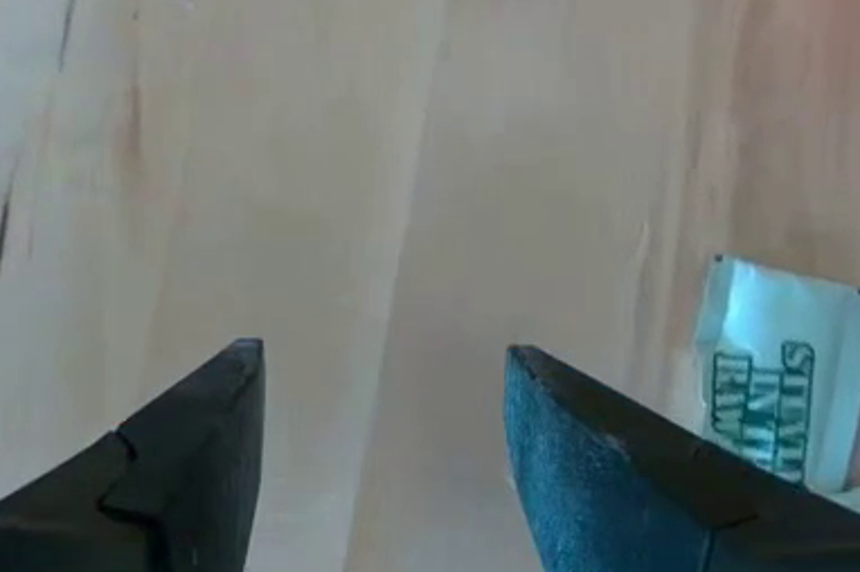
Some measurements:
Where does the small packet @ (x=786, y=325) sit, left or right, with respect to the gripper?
I'd say right.
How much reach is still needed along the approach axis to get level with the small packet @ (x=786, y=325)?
0.029 metres.
